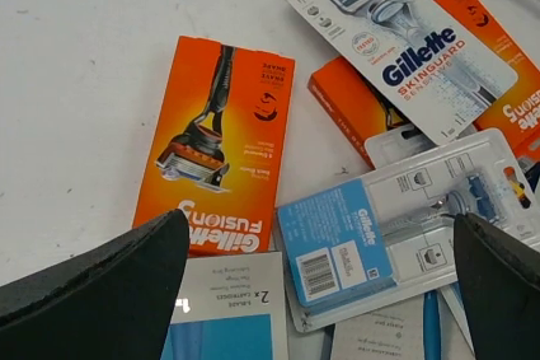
Suppose a fan blew on the Gillette pack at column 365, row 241 from the side that faces the centre of the picture. Which way would it get pushed, right or left? -> right
Relative to the white Gillette Skinguard card at column 433, row 69, is a leftward gripper move in the camera view a move away from or toward it? -> away from
Is the Gillette pack more or less of a hazard to an arm working on the right side of the view than to one on the left? -> more
Printing this photo line by line beginning at the top, would the white Gillette Skinguard card at column 433, row 69 start printing earlier than the Gillette pack? -> yes
